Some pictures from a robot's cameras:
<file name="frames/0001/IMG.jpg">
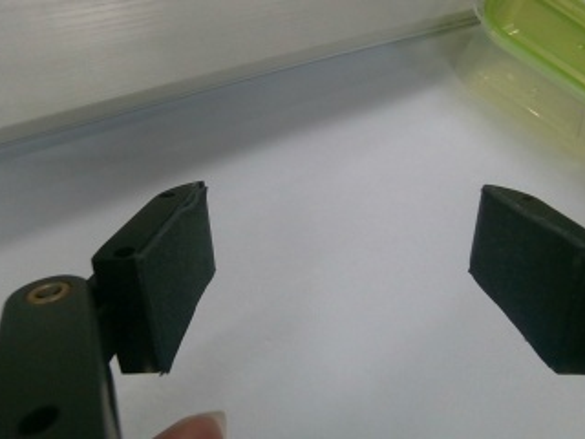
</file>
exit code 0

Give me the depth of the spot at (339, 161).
Approx. 227 mm.
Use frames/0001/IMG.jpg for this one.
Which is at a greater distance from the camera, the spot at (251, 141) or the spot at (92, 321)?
The spot at (251, 141).
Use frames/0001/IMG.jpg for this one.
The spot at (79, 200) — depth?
Approx. 180 mm.
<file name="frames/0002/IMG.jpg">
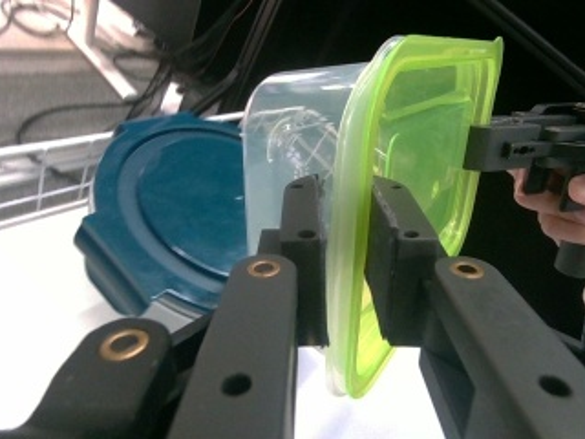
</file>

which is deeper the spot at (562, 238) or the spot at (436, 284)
The spot at (562, 238).
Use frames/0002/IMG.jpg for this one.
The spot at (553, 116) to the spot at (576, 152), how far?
Approx. 62 mm.
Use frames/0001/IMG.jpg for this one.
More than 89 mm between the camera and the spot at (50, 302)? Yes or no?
No.
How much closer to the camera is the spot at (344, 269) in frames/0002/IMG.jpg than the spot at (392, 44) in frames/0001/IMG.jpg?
185 mm.
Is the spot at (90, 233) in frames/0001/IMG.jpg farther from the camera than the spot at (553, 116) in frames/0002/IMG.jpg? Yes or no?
No.
